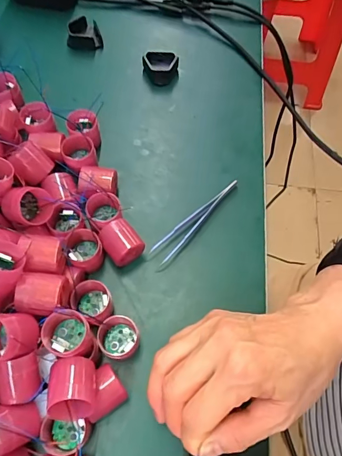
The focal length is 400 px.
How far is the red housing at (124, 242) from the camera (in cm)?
33.6
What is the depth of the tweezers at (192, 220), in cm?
36.1
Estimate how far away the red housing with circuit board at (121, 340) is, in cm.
30.1
